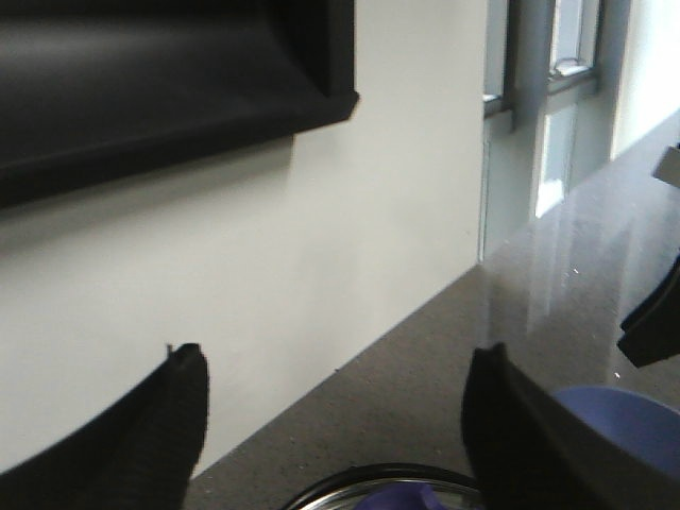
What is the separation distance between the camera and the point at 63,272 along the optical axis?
1.145 feet

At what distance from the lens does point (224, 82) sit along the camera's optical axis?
0.353 metres

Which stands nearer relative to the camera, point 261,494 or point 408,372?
point 261,494

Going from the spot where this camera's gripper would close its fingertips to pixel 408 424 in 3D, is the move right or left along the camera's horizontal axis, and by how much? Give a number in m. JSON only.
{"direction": "right", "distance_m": 0.069}

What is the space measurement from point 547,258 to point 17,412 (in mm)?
760

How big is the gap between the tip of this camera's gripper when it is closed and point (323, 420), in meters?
0.455

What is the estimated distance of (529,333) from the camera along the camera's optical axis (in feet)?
2.224

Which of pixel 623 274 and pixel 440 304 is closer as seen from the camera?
pixel 440 304

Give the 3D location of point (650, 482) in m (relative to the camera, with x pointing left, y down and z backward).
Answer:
(-0.039, 0.031, -0.067)

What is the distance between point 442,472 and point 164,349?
0.238 metres

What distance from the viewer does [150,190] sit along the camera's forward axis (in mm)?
385

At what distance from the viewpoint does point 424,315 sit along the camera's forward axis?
2.361 ft

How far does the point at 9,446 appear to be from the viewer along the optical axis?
0.344 metres

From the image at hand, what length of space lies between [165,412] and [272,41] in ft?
1.145

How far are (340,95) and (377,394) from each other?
0.333 m

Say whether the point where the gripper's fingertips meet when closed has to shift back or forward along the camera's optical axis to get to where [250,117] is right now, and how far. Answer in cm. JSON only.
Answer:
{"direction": "forward", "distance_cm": 23.6}

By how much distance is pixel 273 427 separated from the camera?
0.535m

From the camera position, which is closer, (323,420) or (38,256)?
(38,256)

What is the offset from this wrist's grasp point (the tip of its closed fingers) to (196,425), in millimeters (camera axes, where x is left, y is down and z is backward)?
(27, 3, 17)

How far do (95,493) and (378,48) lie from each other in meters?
0.530

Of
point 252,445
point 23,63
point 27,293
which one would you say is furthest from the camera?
point 252,445

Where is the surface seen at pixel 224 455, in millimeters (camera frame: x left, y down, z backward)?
(112, 213, -508)

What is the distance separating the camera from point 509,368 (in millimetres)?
99

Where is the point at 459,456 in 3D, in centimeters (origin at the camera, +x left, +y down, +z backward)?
(-11.2, 20.9, -49.6)

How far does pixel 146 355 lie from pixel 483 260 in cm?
59.8

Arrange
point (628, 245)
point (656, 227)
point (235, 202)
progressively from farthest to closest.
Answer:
point (656, 227) → point (628, 245) → point (235, 202)

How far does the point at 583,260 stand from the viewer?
33.51 inches
